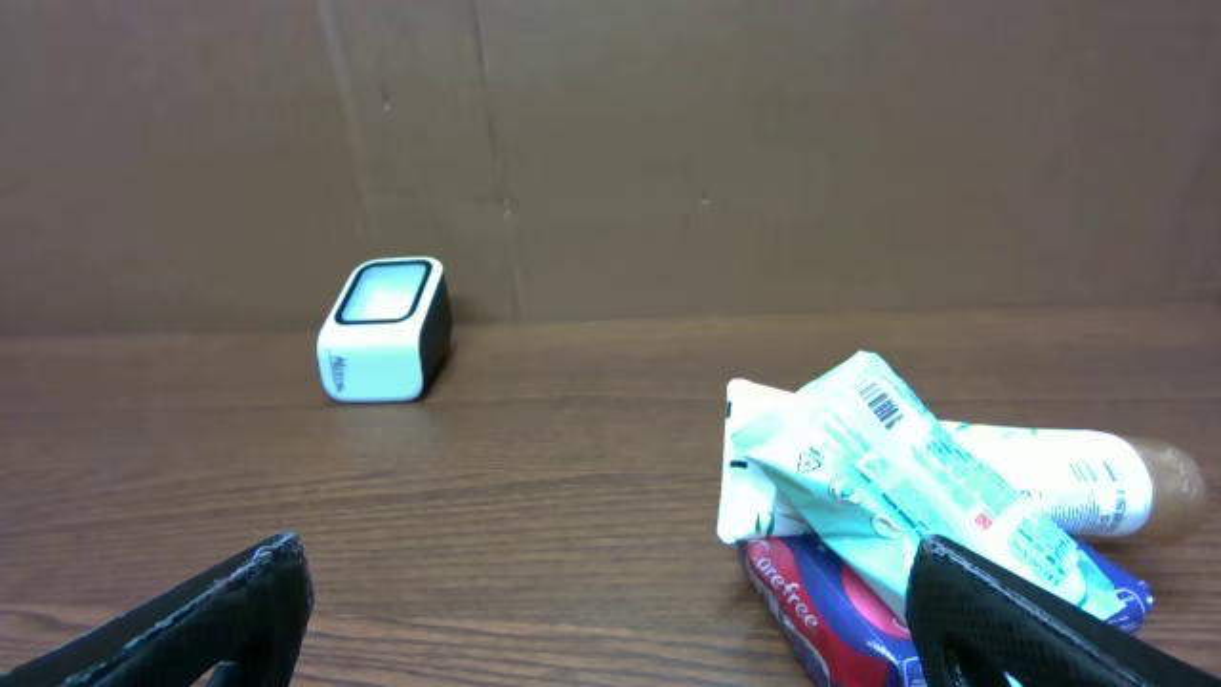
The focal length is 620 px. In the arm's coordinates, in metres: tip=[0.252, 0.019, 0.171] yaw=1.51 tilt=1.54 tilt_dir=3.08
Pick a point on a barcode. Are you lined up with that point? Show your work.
Barcode: at (882, 405)
Where the gripper would land if lowered straight down: below the image
Offset right in the image ≈ 0.110 m
Offset up in the image ≈ 0.152 m
Image right, in the arm's axes = (cos(yaw), sin(yaw)) = (cos(1.51), sin(1.51)) = (0.061, 0.998)
Image up, in the arm's axes = (-sin(yaw), cos(yaw)) = (-0.998, 0.061)
Move = offset right × image right + offset up × image up = 0.110 × (0.061, 0.998) + 0.152 × (-0.998, 0.061) = (-0.145, 0.119) m
New position = tip + move = (0.252, 0.019) + (-0.145, 0.119) = (0.107, 0.138) m
Distance to move = √((-0.145)² + 0.119²) = 0.188 m
Lined up (within 0.02 m)? 0.188 ≥ 0.02, so no
